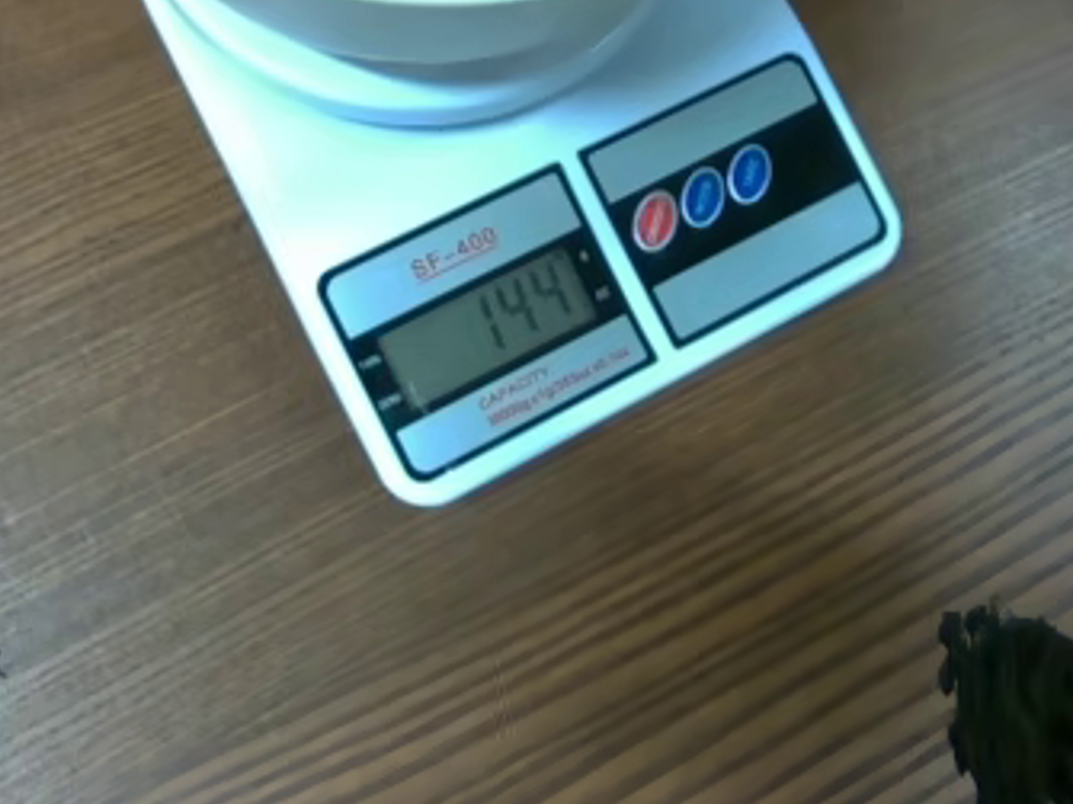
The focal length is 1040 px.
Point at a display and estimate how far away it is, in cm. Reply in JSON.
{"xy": [526, 309], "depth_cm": 25.5}
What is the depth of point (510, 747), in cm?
25.0
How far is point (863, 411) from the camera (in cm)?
27.8
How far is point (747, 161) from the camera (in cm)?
26.8
